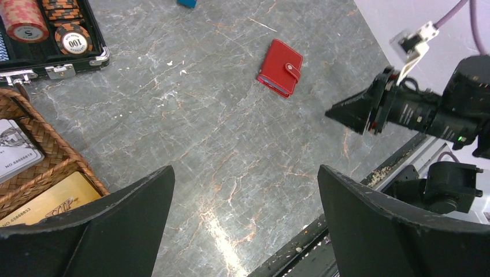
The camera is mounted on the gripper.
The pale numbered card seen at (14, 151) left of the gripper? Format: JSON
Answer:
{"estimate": true}
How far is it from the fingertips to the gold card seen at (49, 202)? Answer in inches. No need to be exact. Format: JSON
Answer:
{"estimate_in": 10}
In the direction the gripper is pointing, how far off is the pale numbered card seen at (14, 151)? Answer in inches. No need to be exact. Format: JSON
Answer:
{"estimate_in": 3}
